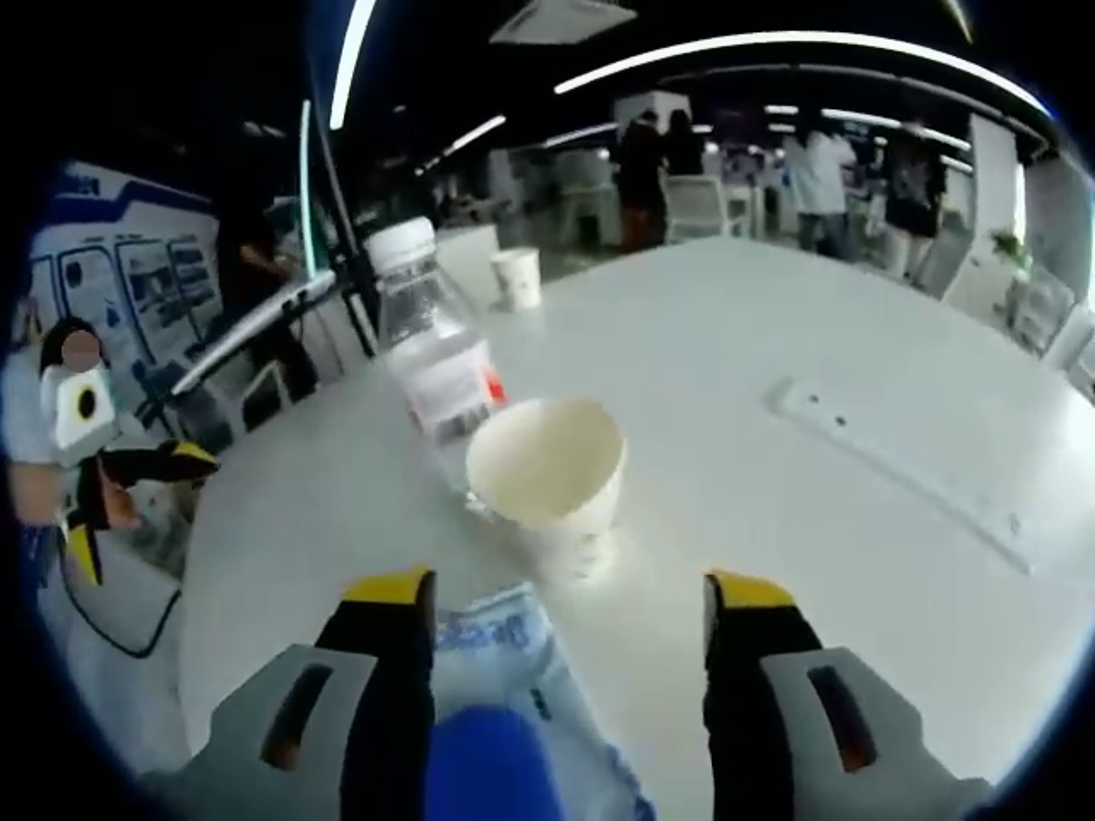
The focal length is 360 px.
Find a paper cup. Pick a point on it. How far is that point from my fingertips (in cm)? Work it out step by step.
Where the fingertips would meet: pixel (594, 564), depth ≈ 12.8 cm
Paper cup: pixel (515, 265), depth ≈ 47.0 cm
Ahead = object depth − fingertip depth = 47.0 − 12.8 = 34.2 cm
Right of the fingertips ≈ -7.8 cm
Down from the fingertips ≈ -26.5 cm
Straight-line distance = √(ahead² + right² + down²) = √(34.2² + (-7.8)² + (-26.5)²) = 44.0 cm
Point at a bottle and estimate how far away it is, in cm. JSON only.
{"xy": [435, 349], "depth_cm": 15.7}
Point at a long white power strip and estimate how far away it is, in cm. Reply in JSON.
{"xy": [815, 409], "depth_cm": 24.6}
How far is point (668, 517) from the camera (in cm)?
20.2
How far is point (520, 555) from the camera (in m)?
0.20
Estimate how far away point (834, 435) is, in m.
0.22
